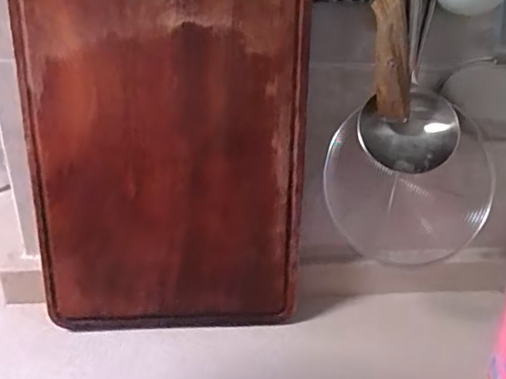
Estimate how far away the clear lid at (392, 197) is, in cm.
58.4
